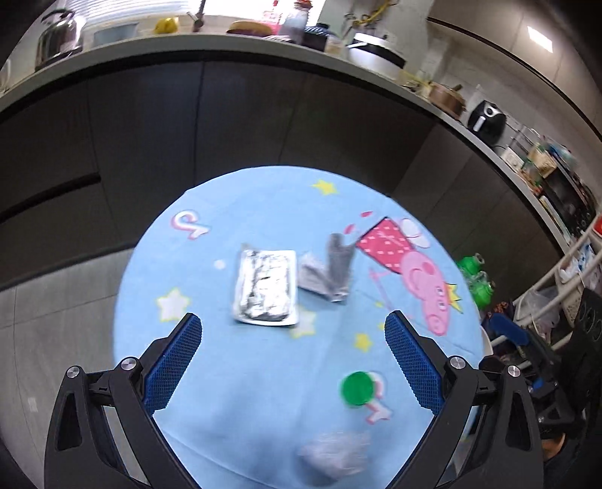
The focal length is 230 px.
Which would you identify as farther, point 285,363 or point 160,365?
point 285,363

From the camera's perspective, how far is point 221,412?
161 millimetres

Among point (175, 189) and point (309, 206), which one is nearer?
point (309, 206)

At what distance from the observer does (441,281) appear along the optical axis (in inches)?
13.79

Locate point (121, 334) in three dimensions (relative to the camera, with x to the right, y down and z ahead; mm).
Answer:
(-173, 81, 171)

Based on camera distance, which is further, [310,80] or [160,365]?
[310,80]

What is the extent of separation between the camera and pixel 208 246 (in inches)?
10.50

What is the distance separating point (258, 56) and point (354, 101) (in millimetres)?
455

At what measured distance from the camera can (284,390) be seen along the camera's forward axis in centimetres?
19.1

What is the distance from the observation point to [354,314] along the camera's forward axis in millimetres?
267

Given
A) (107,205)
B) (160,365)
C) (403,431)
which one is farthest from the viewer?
(107,205)

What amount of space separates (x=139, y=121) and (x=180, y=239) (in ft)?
1.661

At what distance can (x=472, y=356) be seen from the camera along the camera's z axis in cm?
26.5

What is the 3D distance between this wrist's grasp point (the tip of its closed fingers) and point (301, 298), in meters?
0.132

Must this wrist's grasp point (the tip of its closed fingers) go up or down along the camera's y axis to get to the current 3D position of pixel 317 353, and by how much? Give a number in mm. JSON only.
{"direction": "down", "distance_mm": 71}

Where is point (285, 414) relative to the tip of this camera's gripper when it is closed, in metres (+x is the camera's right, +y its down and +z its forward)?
(-0.009, 0.115, 0.046)

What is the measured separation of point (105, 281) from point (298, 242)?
2.794ft

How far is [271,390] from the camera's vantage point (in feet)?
0.619

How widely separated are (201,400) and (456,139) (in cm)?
159.9

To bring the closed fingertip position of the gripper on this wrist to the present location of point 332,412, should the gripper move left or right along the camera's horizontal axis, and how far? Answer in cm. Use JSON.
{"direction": "right", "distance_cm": 3.7}

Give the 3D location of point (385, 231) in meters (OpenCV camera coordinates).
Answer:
(0.157, -0.037, 0.385)

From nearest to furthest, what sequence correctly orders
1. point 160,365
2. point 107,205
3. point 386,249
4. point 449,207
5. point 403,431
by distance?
point 160,365, point 403,431, point 386,249, point 107,205, point 449,207

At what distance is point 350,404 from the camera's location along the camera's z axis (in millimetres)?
196

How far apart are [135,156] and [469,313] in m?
0.926

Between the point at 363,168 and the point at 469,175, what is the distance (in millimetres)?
678

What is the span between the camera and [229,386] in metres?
0.179

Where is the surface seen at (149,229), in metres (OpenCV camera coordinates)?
(-0.188, -0.030, 0.254)
